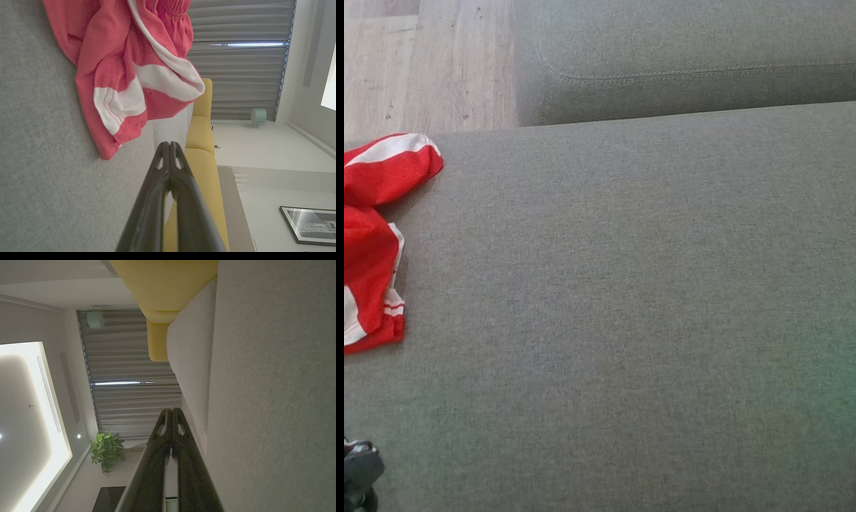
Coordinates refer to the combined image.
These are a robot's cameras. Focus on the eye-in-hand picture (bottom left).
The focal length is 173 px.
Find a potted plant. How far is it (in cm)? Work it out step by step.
Pixel: (106, 450)
Edges: (105, 433), (108, 472)
Span in the image = sqrt((108 - 105)^2 + (472 - 433)^2) = 39 px
Physical span ≈ 76.0 cm
Depth = focal length * physical span / span in the image = 173 * 76.0 / 39 = 337.1 cm
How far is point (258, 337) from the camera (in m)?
0.192
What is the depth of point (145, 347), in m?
3.608
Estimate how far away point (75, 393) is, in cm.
372.7
